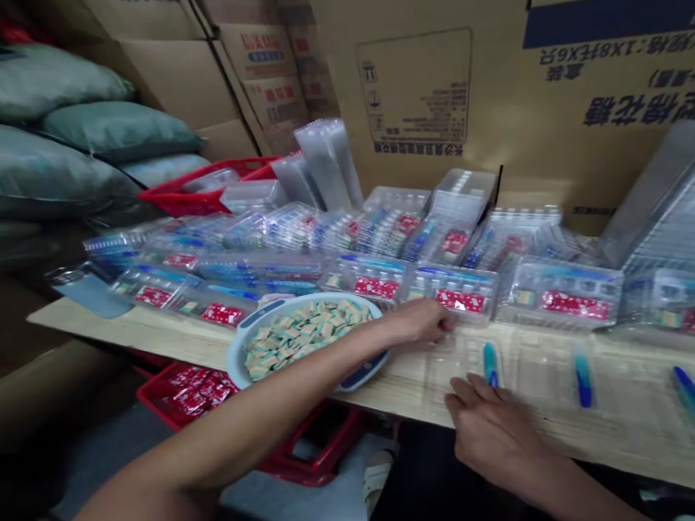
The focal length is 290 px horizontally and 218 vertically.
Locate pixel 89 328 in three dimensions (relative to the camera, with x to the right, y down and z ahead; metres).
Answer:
(-0.558, 0.203, 0.735)

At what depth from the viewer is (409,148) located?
2.342 feet

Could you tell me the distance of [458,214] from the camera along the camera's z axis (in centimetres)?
58.8

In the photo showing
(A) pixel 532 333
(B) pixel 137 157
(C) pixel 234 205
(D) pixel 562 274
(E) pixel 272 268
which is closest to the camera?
(D) pixel 562 274

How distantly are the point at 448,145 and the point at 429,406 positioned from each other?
26.52 inches

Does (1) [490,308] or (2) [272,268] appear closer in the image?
(1) [490,308]

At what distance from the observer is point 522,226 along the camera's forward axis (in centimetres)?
58.4

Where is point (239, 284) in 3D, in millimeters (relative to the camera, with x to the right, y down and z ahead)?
(-231, 73, 694)

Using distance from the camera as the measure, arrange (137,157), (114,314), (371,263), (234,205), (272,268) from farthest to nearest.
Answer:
(137,157) → (234,205) → (114,314) → (272,268) → (371,263)

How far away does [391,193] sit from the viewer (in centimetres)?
73.5

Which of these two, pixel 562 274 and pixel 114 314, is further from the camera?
pixel 114 314

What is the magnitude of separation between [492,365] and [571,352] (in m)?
0.127

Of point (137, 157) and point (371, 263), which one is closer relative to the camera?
point (371, 263)

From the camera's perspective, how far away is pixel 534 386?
1.120ft

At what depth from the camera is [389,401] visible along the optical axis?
1.228 feet

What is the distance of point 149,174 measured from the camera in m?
1.191

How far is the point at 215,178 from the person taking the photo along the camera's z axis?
1194 millimetres

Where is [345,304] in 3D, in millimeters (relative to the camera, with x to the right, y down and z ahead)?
(0, 99, 496)

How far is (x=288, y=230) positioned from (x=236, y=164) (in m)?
0.807

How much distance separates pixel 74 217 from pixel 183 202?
0.278 meters

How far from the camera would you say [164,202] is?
1.120 meters

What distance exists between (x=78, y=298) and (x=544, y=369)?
89.8 cm

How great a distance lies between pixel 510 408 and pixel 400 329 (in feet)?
0.522
